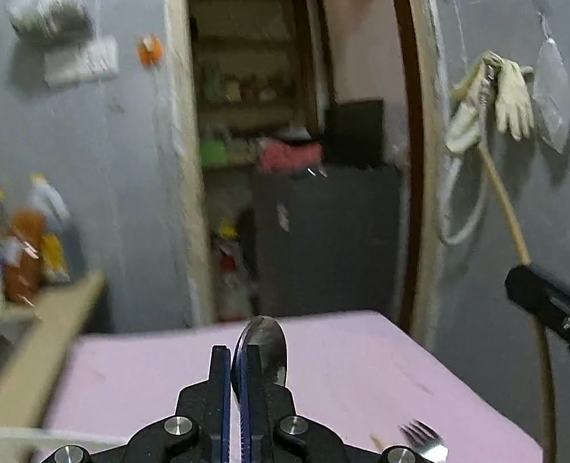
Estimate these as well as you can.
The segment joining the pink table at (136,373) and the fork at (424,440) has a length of 342mm.
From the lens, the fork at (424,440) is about 276mm away.
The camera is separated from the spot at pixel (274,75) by 2021mm.
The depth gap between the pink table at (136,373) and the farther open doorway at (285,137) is 1613mm.
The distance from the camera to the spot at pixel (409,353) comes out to 429mm.
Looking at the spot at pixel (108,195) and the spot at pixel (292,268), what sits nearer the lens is the spot at pixel (108,195).
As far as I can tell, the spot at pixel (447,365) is 1103mm from the camera.
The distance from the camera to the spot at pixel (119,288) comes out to 769mm.
